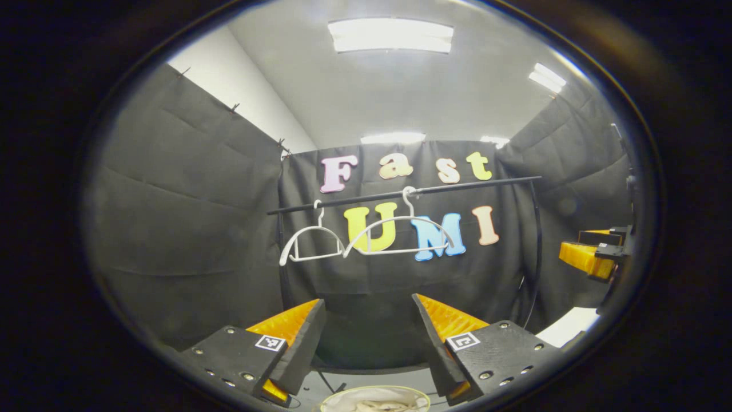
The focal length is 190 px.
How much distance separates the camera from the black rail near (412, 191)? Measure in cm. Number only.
51.2
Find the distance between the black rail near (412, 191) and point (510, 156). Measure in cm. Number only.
135.4
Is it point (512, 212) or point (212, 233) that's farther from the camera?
point (512, 212)
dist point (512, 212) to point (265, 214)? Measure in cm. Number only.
173.4
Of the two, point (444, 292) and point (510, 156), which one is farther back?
point (510, 156)
